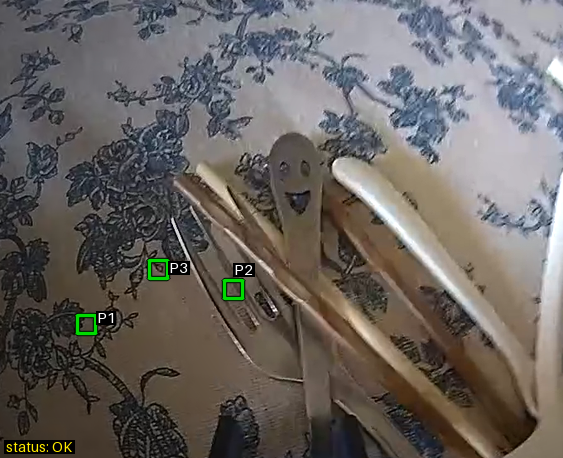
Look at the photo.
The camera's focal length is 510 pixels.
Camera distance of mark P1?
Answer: About 143 millimetres.
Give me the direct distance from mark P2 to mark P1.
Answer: About 46 millimetres.
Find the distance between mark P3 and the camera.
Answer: The depth is 154 millimetres.
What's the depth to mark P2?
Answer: I'd estimate 152 millimetres.
